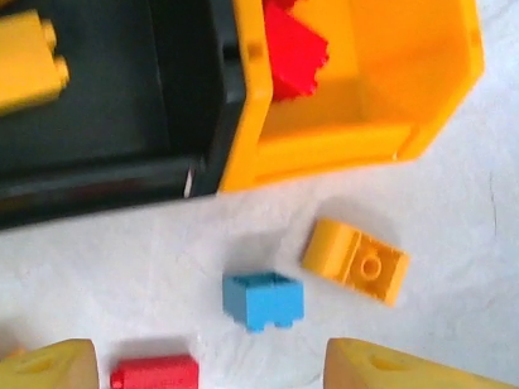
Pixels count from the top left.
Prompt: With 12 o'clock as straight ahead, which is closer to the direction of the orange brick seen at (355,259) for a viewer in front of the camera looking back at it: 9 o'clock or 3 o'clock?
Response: 9 o'clock

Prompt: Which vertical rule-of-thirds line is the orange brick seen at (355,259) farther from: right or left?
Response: left

